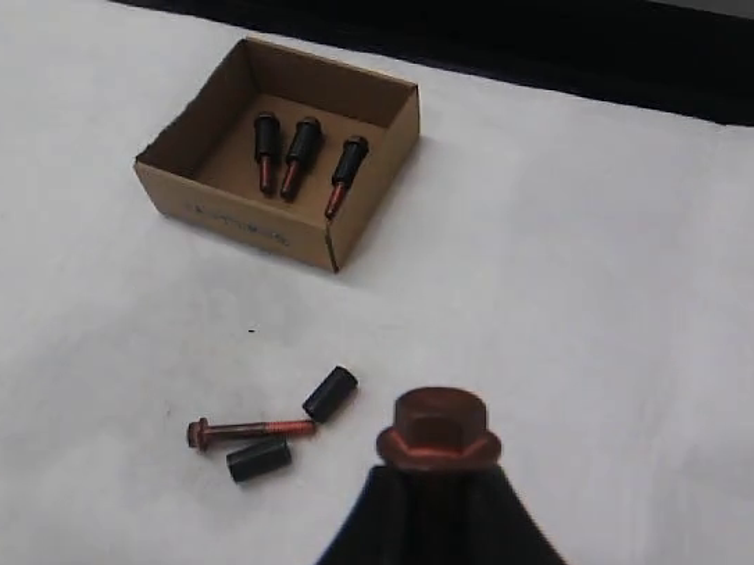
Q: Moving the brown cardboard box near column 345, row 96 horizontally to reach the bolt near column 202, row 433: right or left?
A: left
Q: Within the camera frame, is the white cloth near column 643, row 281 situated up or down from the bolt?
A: up
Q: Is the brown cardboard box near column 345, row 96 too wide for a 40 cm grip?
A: nope
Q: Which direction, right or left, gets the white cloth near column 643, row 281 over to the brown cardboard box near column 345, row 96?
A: left
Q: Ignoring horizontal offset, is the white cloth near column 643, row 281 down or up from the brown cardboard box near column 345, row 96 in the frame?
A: down
